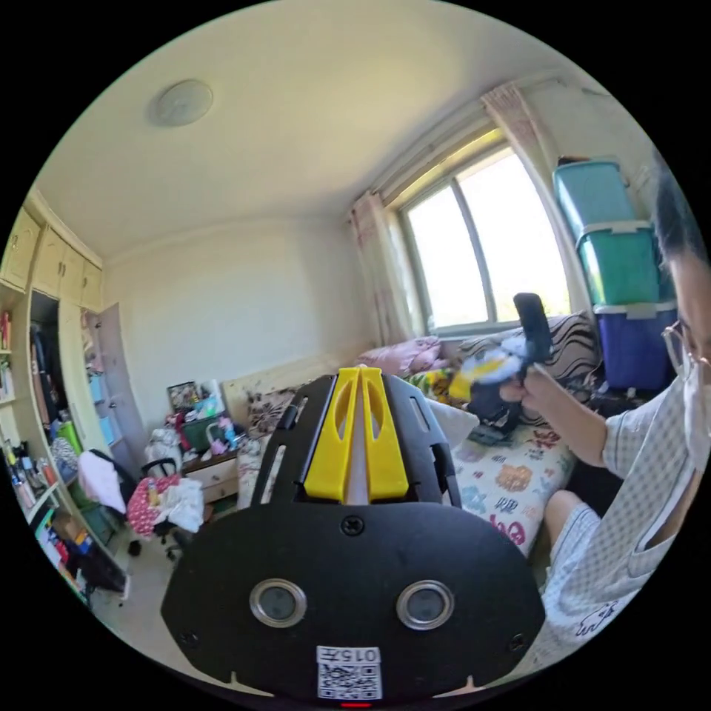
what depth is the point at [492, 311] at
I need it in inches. The depth is 75.7 inches.
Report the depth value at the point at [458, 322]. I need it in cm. Maybe 241.1 centimeters.
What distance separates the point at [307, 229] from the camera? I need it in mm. Close to 2935 millimeters.
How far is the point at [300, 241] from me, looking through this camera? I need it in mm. Depth: 2892 millimeters.
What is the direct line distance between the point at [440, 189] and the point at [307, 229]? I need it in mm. approx 2102 millimeters
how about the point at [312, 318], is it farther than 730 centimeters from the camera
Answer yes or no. No
